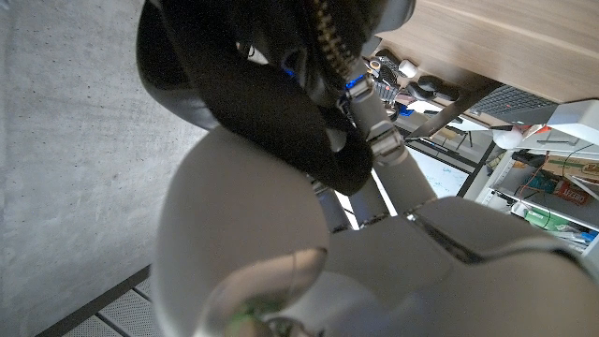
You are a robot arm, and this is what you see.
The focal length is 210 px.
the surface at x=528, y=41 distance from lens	13 inches
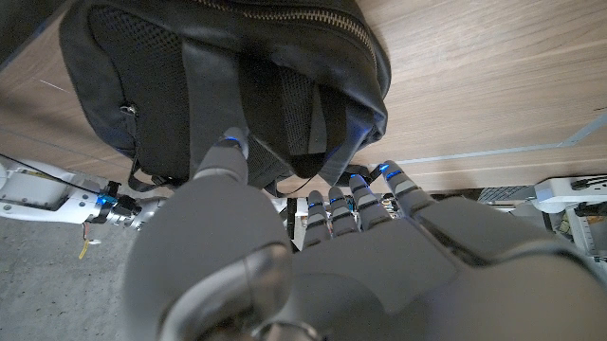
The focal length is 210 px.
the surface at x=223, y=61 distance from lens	6 inches
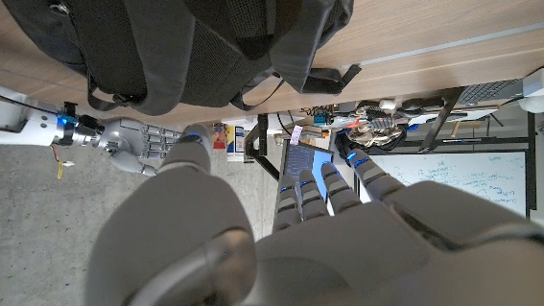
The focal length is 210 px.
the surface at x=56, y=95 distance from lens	27 inches
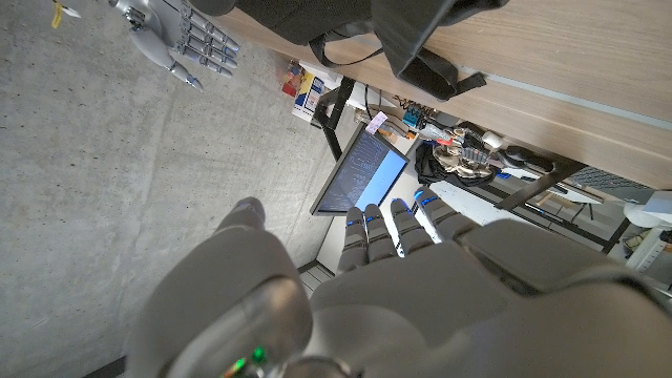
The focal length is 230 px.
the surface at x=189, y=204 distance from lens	45 inches
